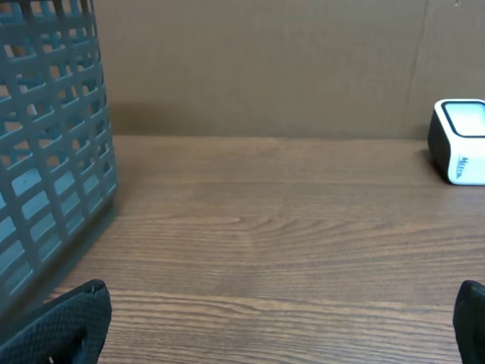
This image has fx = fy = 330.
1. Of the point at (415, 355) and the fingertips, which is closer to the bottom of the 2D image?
the point at (415, 355)
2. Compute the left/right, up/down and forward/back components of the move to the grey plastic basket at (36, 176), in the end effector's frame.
19.9 centimeters left, 4.1 centimeters down and 17.2 centimeters forward
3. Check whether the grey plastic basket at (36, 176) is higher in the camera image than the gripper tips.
yes
